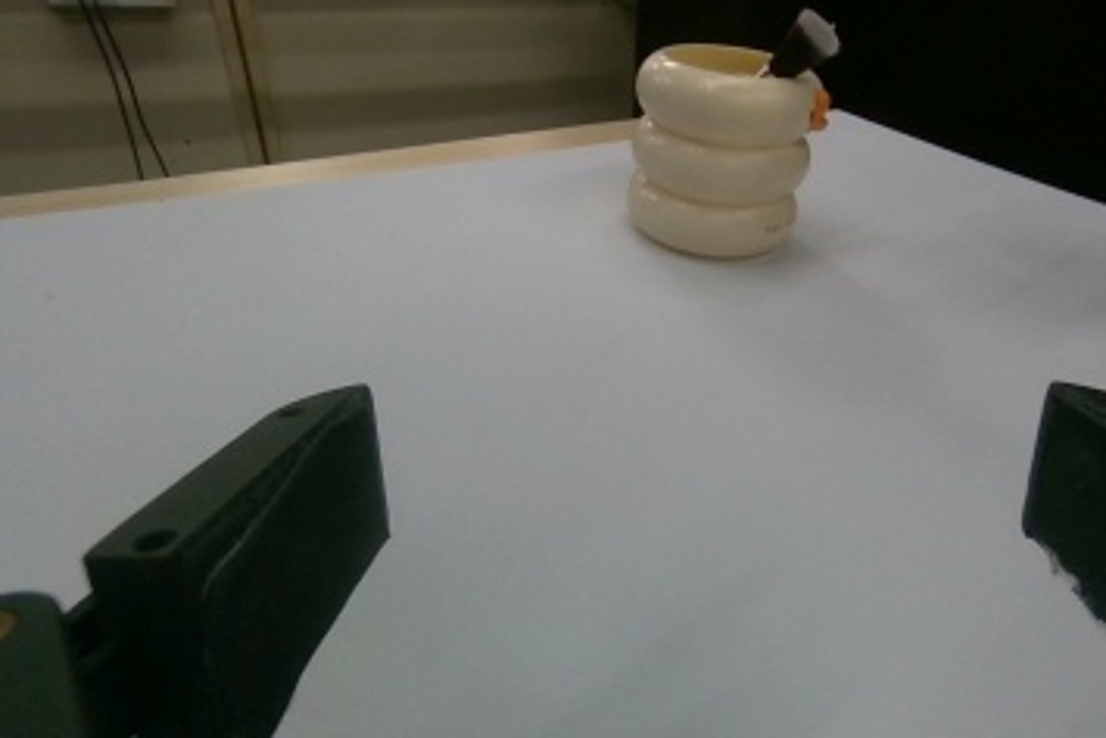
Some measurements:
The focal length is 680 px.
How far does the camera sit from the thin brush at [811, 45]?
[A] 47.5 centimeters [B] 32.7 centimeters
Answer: [B]
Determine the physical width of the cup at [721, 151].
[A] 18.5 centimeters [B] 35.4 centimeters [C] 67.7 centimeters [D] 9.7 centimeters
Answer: [D]
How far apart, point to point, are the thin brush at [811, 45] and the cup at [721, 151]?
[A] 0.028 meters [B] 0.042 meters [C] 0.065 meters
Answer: [C]
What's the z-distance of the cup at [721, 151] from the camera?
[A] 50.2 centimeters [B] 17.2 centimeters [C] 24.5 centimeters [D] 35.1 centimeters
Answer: [D]
